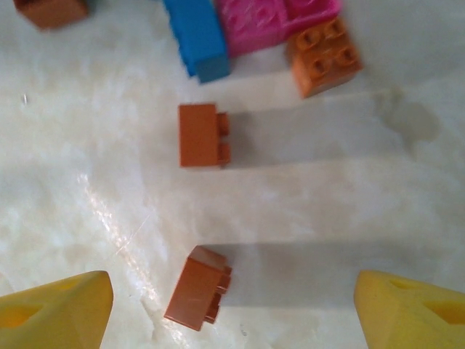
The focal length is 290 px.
[request] From the camera's view, which of right or left makes the statement 'the blue lego at [194, 23] lies to the ___ of the orange-brown lego at [322, 51]' true? Return JSON.
[reply] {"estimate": "left"}
[request] Sweeping upward from the bottom border of the picture, would the pink brick at [256, 25] be reached before the orange-brown brick at [202, 126]? Return JSON.
[reply] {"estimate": "no"}
[request] From the camera's view, can you rule out the orange-brown brick at [202, 126] being to the right of the orange-brown lego at [322, 51]? Return JSON.
[reply] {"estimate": "yes"}
[request] If the image were displayed upside down on a monitor, which of the pink brick at [256, 25] or the orange-brown brick at [202, 126] would a viewer see further up the screen? Return JSON.
[reply] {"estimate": "the orange-brown brick"}
